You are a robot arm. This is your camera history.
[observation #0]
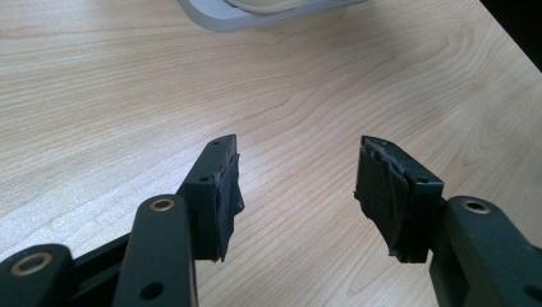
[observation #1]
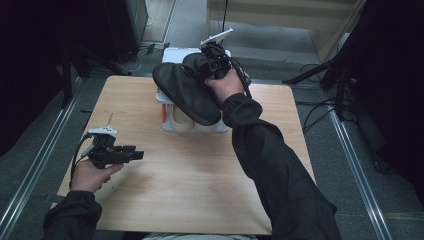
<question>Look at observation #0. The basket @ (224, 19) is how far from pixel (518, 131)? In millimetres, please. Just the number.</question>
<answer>375</answer>
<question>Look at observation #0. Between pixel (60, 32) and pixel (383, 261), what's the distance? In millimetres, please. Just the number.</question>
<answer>247</answer>
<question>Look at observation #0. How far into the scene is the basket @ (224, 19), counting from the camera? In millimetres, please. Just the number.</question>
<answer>203</answer>
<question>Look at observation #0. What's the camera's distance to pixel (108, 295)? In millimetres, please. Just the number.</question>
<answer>61</answer>
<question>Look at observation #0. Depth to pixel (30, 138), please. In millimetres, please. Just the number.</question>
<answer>133</answer>
